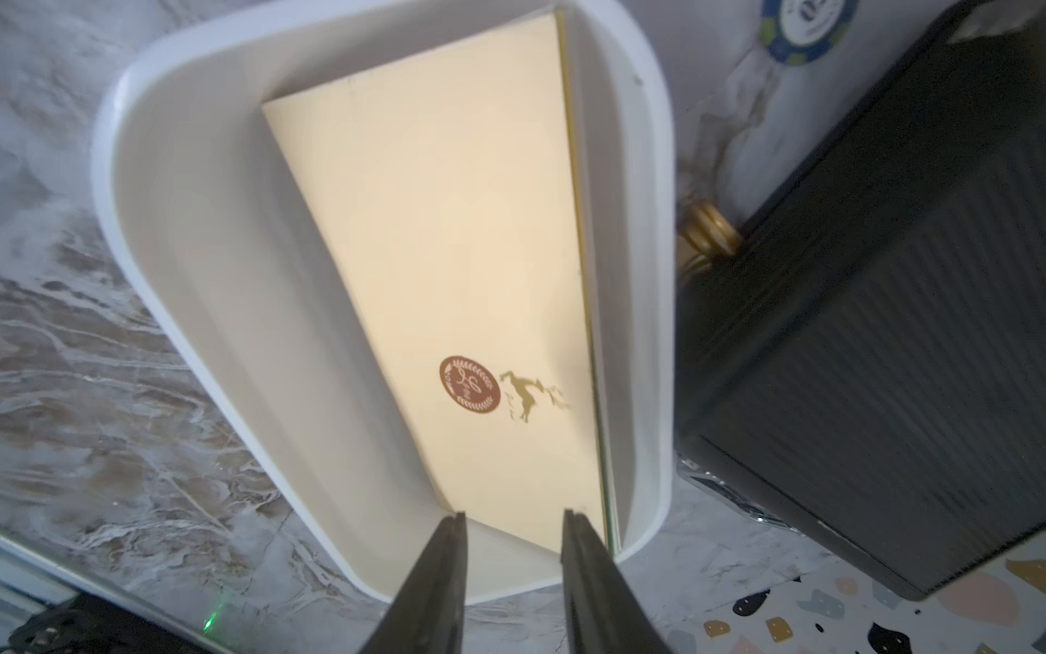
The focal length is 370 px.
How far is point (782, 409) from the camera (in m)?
0.162
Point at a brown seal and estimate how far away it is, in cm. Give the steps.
Pixel: (470, 385)
Edge pixels: (445, 359), (495, 409)
Apparent size = √((495 − 445)² + (409 − 359)²) = 71 px
Physical size ≈ 3.0 cm
Depth = focal length × physical size ÷ apparent size = 370 × 3.0 ÷ 71 = 15.6 cm
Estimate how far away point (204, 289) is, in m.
0.122
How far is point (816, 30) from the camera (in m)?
0.153
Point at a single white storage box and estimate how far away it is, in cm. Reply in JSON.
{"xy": [186, 254], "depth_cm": 11.7}
